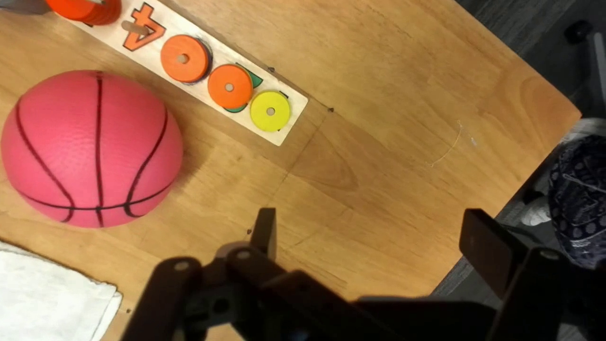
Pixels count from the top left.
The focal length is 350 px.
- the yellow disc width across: 4 centimetres
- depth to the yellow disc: 31 centimetres
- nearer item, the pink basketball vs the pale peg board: the pink basketball
